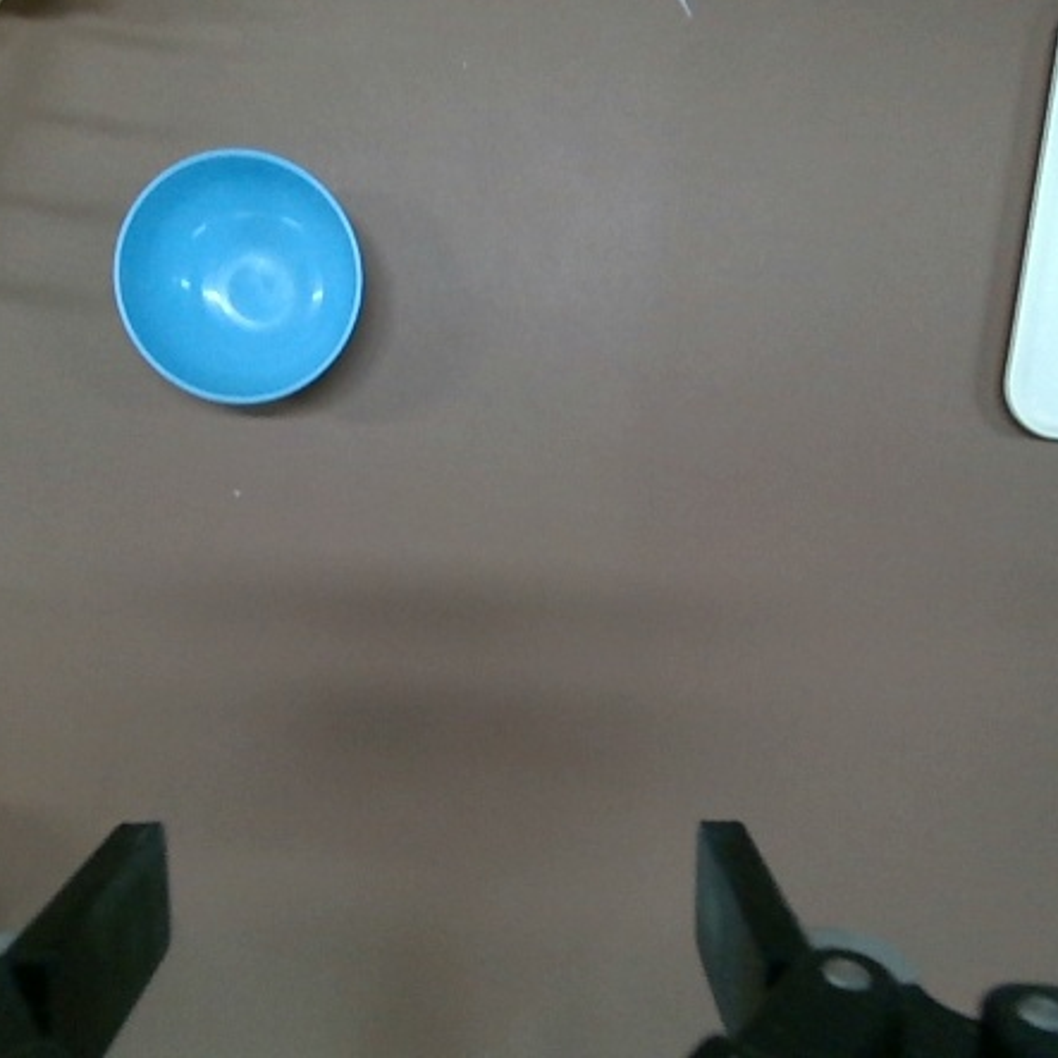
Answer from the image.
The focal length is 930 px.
The real-world width of the blue bowl is close to 13.2 centimeters.
